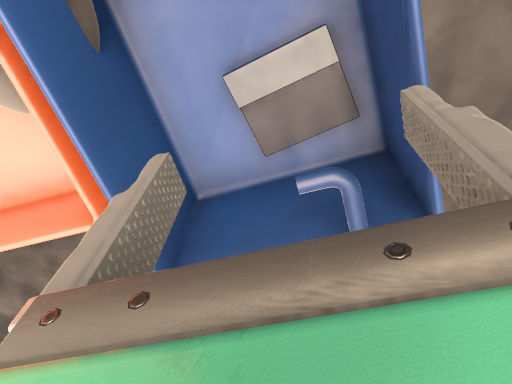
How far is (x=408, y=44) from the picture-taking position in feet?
0.649

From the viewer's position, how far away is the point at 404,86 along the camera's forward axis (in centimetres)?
22.9

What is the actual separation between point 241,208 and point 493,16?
25.2cm

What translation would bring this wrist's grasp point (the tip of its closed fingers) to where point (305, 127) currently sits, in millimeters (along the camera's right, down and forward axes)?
(30, -34, 148)

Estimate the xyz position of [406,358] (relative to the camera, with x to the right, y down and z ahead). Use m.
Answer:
(0.019, 0.021, 0.048)

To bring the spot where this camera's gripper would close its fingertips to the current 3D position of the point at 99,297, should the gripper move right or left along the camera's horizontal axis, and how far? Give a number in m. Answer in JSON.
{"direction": "left", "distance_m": 0.047}

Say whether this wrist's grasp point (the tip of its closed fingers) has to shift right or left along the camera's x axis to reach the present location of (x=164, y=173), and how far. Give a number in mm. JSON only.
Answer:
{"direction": "left", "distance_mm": 56}

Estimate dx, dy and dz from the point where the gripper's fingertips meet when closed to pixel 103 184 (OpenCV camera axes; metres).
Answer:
(-0.109, 0.018, 0.053)

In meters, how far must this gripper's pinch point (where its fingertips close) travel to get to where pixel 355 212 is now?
0.074

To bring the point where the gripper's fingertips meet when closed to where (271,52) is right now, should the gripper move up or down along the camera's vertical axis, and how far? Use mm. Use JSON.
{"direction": "up", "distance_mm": 86}

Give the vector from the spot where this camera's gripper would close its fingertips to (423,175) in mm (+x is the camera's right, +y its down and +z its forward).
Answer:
(92, 12, 56)

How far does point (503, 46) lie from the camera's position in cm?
30.4

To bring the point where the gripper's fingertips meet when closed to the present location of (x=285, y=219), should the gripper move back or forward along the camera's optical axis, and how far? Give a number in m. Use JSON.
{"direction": "forward", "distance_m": 0.119}

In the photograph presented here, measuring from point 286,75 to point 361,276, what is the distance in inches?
10.37

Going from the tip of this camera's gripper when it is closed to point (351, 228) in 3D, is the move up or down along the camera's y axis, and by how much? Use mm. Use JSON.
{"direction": "down", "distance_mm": 46}

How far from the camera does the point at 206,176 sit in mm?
371

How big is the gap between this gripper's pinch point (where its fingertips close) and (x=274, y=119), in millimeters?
151

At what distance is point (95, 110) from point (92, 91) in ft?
0.044

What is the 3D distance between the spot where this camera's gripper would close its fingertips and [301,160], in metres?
0.176

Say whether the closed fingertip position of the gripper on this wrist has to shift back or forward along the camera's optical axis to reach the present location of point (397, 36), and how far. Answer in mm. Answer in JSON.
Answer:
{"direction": "forward", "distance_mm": 31}
